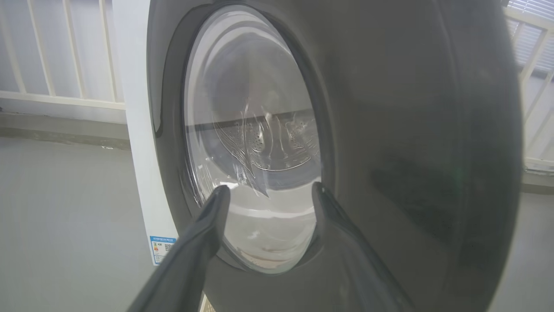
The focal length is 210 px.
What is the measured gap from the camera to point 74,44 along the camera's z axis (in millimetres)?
1072

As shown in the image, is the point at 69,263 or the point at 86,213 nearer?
the point at 69,263

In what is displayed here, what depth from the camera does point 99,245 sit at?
63.5cm

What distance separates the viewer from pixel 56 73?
1.120 m

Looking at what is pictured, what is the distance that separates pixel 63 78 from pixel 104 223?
3.387 ft

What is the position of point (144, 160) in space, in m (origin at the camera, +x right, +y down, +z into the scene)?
(-0.280, -0.016, 0.436)

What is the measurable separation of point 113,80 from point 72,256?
1026mm

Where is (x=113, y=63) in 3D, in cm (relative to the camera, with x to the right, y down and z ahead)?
(-92.3, -58.4, 113.7)

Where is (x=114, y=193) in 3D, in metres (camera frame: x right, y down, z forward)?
(-0.697, 0.106, 0.877)

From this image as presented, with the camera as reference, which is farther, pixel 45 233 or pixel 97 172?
pixel 97 172

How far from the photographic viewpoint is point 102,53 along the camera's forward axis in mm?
1109

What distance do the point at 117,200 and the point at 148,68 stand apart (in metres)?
0.736

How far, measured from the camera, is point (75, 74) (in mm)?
1138

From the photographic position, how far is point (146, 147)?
0.423 meters

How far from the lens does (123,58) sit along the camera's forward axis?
354 millimetres

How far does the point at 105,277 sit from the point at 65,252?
0.175 meters

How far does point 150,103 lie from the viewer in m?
0.365

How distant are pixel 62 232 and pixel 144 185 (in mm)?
485

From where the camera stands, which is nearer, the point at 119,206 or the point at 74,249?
the point at 74,249

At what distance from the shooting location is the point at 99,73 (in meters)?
1.154

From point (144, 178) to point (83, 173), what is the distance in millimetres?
810

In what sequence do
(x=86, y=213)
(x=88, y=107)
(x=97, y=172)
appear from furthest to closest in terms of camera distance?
(x=88, y=107), (x=97, y=172), (x=86, y=213)

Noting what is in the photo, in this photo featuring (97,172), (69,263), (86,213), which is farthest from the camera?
(97,172)
